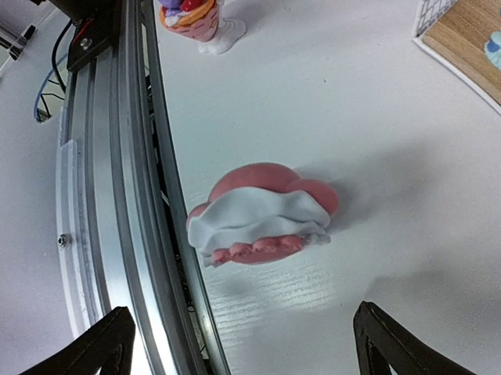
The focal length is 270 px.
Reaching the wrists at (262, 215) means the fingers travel 0.6 cm right, 4.5 cm up and 0.8 cm forward.
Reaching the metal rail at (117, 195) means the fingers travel 8.3 cm left, 1.0 cm up and 8.7 cm forward.
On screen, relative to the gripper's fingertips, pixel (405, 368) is lower.
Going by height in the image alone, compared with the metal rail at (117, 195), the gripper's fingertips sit lower.
